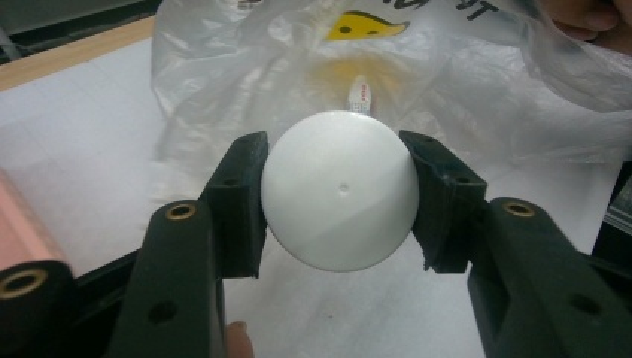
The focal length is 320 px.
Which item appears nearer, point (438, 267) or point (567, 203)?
point (438, 267)

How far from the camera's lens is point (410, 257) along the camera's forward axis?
0.221 metres

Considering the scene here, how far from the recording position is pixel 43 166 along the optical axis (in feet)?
0.861

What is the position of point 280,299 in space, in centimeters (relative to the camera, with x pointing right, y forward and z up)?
(-2.2, 20.1, -7.4)

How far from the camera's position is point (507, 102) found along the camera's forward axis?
0.329 meters

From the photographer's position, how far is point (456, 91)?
33.8 cm

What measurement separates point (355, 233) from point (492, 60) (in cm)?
38.2

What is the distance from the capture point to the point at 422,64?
368mm

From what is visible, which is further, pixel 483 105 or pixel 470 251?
pixel 483 105

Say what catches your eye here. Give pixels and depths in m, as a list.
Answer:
- small white medicine bottle (339, 188): 0.078 m

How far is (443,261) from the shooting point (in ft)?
0.228

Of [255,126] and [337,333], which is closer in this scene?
[337,333]

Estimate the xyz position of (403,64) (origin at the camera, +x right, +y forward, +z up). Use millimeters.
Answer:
(98, 366, 130)

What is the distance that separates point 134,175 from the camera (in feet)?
0.847

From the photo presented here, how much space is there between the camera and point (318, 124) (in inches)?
3.14

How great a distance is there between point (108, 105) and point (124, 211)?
13.7 centimetres

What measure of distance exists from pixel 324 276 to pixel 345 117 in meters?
0.151

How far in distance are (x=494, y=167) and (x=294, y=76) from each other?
21.3 cm
